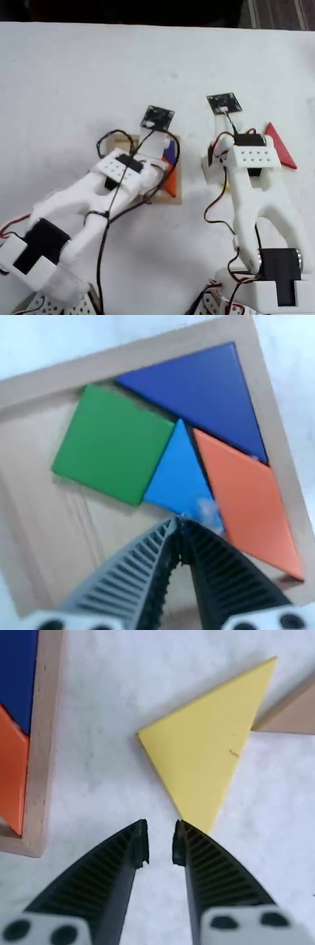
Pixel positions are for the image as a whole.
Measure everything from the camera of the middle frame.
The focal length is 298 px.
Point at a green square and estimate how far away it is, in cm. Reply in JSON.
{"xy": [111, 446], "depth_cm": 10.7}
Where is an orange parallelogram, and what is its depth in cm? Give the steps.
Position in the image: (250, 505)
Edges: (220, 513), (279, 493)
Size in pixels = sqrt((279 - 220)**2 + (513 - 493)**2) = 62 px
Real size ~ 2.3 cm
Depth = focal length * real size / size in pixels = 298 * 2.3 / 62 = 11.1 cm
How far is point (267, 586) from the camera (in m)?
0.088
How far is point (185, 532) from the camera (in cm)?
11.1
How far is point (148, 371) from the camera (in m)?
0.104
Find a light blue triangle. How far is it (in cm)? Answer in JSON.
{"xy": [181, 478], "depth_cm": 10.9}
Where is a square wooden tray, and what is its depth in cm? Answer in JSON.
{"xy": [277, 446], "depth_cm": 11.0}
